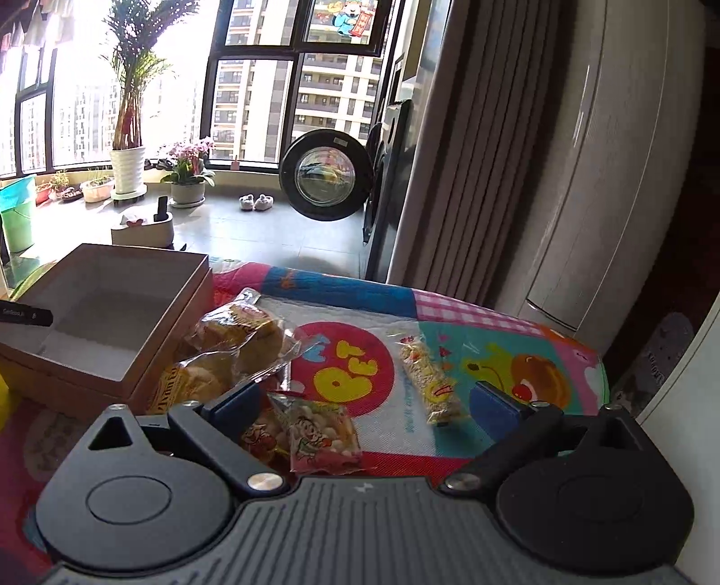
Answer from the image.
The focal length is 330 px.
From the viewpoint of this photo, the small red-and-white candy packet located at column 322, row 437 is 219 mm away.
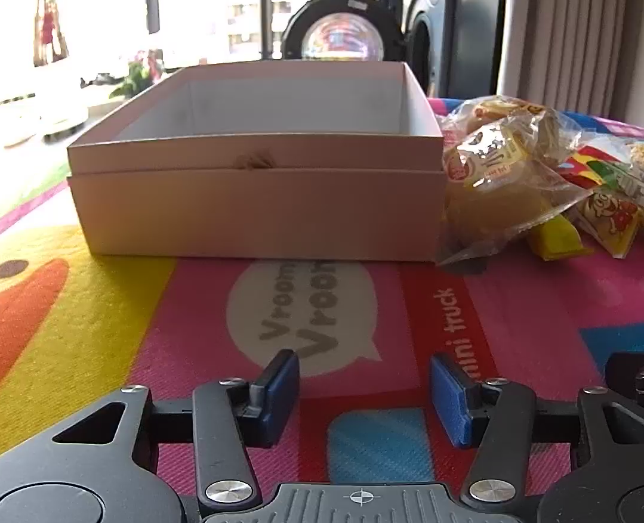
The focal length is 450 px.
From the viewpoint of this photo, the open pale pink cardboard box located at column 256, row 194 is 207 mm away.
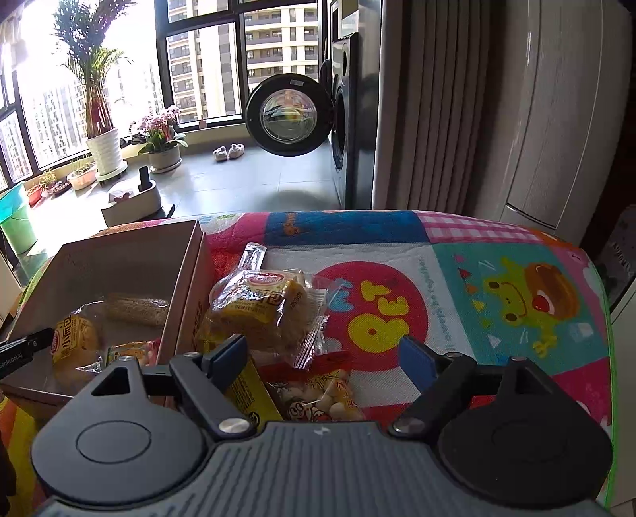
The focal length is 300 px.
From the viewpoint of this photo, the red snack bag located at column 318, row 394 is 189 mm away.
